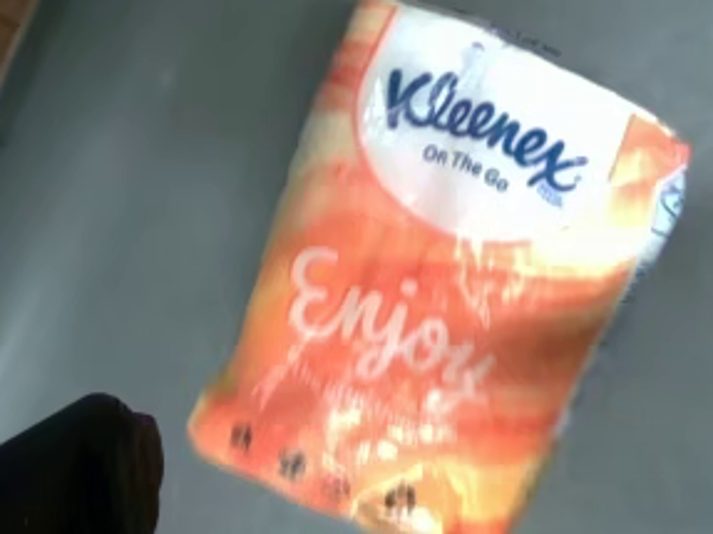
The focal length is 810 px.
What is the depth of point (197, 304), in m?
0.148
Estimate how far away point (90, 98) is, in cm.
14.4
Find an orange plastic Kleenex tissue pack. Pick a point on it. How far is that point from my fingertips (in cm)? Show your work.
Where the fingertips would meet: pixel (452, 444), depth ≈ 9.5 cm
Orange plastic Kleenex tissue pack: pixel (455, 284), depth ≈ 11.2 cm
Ahead = object depth − fingertip depth = 11.2 − 9.5 = 1.7 cm
Right of the fingertips ≈ 0.0 cm
Down from the fingertips ≈ -1.6 cm
Straight-line distance = √(ahead² + right² + down²) = √(1.7² + 0.0² + (-1.6)²) = 2.3 cm
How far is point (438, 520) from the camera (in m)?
0.117
